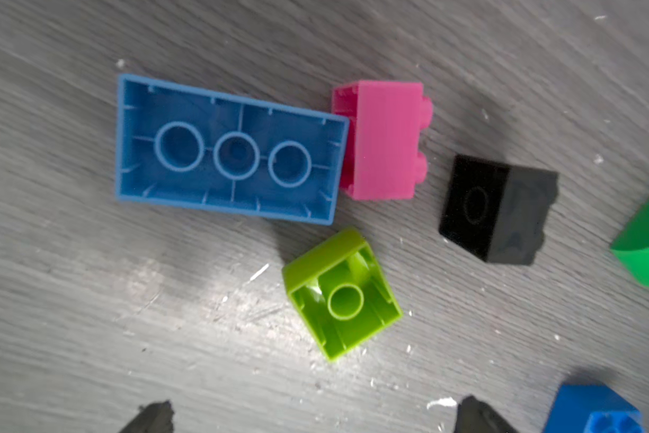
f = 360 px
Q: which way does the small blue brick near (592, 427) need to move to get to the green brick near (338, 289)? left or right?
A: Left.
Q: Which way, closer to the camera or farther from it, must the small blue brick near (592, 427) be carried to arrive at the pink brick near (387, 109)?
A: Closer.
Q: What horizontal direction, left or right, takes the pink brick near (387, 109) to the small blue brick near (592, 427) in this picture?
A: Right.
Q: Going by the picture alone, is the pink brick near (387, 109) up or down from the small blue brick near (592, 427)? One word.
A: Up.
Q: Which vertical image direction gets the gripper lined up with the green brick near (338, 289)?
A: Up.
